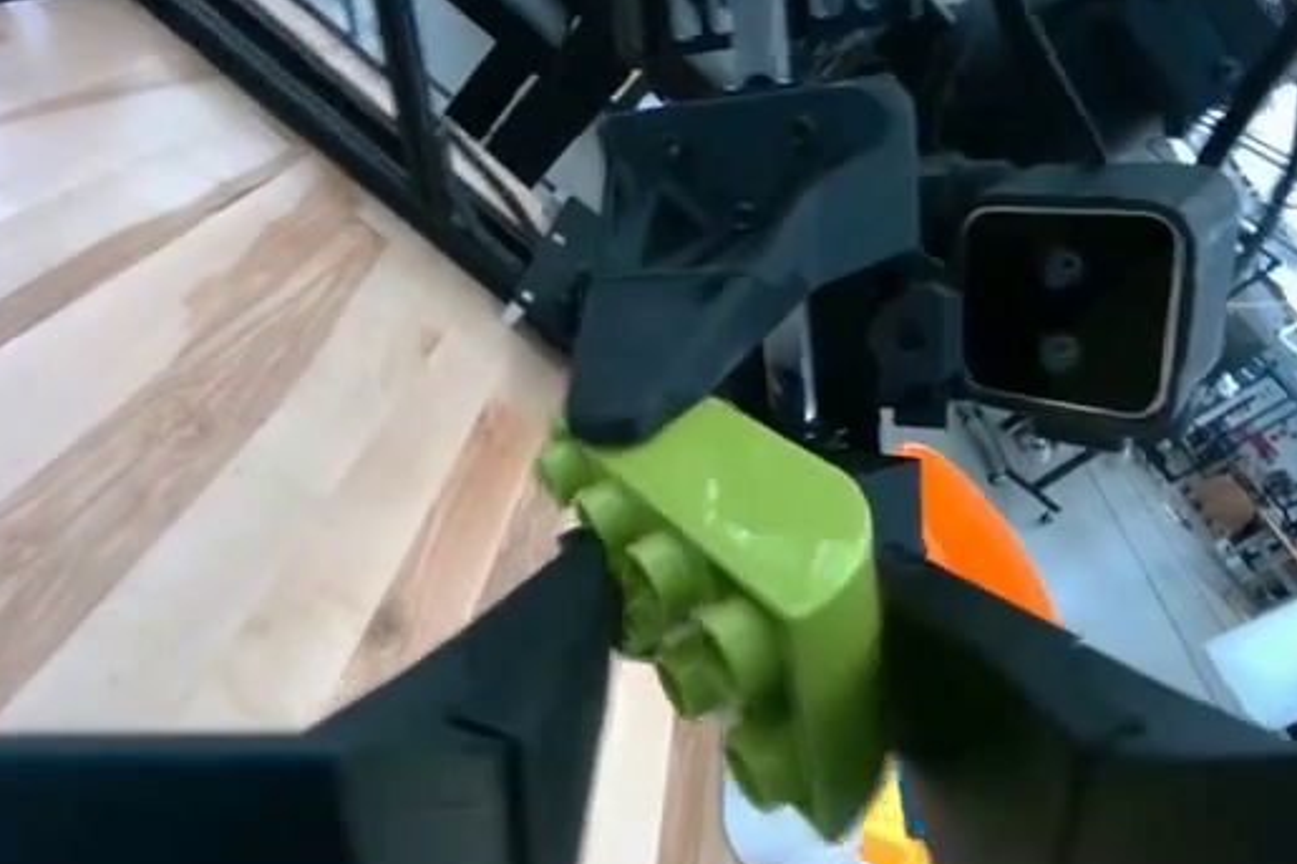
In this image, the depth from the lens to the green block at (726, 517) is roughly 92 millimeters.
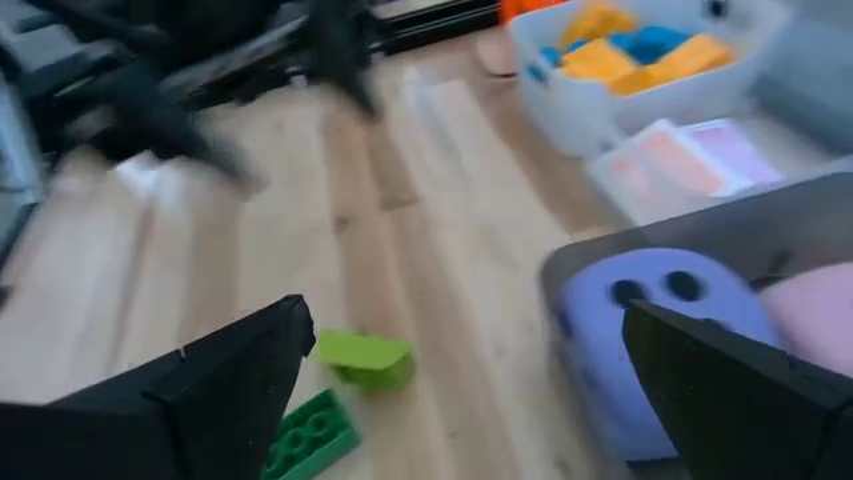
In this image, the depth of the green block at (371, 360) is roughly 259 millimeters.
